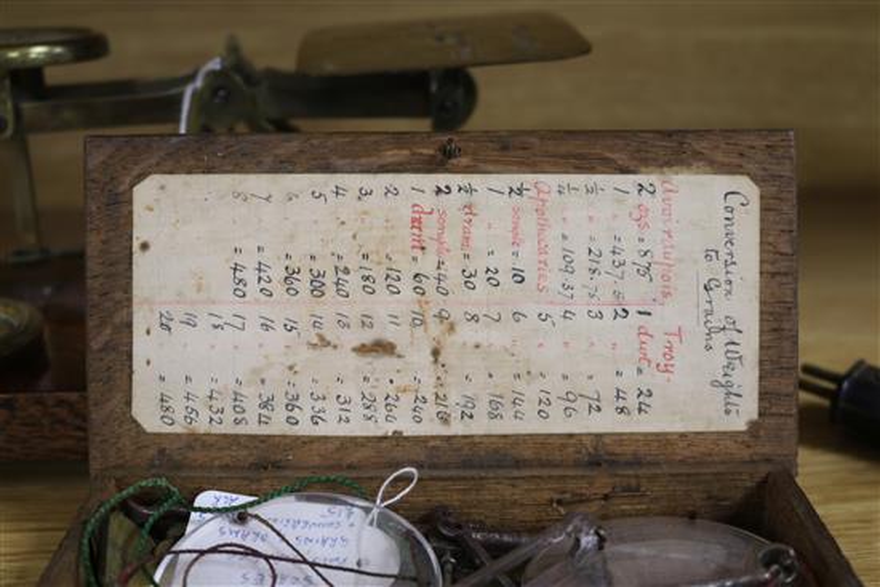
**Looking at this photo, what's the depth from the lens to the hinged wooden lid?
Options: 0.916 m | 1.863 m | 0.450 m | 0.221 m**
0.450 m

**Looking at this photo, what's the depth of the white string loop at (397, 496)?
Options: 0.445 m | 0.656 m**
0.445 m

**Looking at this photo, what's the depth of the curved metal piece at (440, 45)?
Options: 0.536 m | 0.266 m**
0.536 m

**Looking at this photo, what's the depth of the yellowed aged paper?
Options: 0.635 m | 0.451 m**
0.451 m

